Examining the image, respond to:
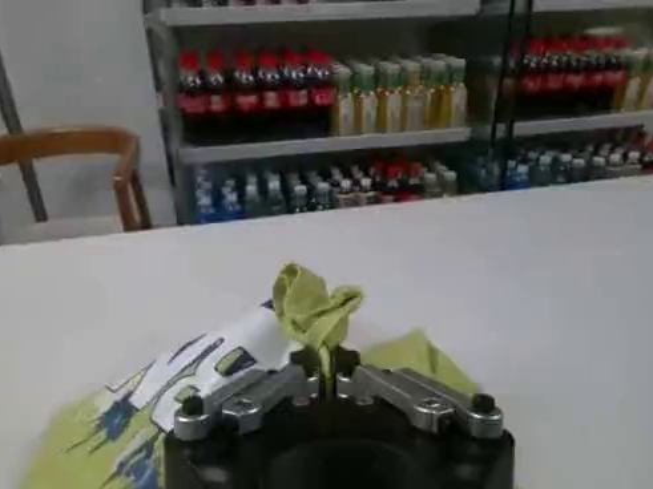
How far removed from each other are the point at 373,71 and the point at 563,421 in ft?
3.87

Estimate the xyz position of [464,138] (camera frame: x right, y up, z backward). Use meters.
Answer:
(0.436, 0.335, -1.426)

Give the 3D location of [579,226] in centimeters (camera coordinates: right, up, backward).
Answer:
(31.3, 2.2, -56.5)

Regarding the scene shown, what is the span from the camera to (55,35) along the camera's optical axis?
151.2 cm

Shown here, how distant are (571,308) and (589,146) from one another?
1.59 meters

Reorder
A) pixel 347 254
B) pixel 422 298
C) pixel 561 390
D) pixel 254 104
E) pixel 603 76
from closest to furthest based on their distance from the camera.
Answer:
pixel 561 390, pixel 422 298, pixel 347 254, pixel 254 104, pixel 603 76

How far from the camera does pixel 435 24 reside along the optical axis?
155.9cm

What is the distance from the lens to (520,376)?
32.6cm

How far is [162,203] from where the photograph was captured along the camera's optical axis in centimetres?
181.3

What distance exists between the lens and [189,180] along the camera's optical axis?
4.892 ft

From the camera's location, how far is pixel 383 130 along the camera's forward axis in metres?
1.36

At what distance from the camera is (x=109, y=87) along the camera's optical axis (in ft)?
5.29

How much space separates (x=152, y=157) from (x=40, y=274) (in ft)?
4.56

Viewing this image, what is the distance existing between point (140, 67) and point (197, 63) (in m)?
0.54

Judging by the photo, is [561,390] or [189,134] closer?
[561,390]

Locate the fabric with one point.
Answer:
(317, 310)

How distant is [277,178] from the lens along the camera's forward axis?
4.610 feet

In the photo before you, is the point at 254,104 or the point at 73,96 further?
the point at 73,96
